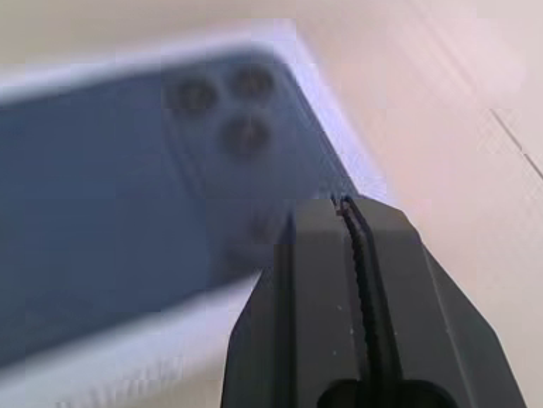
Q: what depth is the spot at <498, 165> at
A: 21.1 cm.
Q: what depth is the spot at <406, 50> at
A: 23.6 cm.
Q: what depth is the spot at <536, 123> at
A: 22.5 cm.
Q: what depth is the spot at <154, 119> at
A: 17.5 cm.
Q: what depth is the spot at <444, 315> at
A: 6.6 cm.
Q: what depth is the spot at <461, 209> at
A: 19.8 cm.
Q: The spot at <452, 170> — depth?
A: 20.6 cm.
